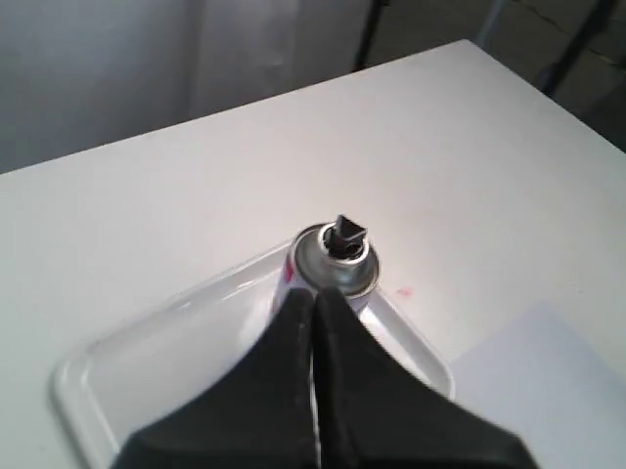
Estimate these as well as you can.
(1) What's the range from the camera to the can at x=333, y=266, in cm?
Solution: Roughly 28.3 centimetres.
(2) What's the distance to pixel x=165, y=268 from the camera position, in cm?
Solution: The depth is 42.6 centimetres.
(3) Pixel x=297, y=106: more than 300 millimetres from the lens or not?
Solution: yep
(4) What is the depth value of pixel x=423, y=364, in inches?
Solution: 16.2 inches from the camera.
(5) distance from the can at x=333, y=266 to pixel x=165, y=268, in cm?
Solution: Around 20.2 centimetres, point to point.
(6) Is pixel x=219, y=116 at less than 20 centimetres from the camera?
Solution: nope
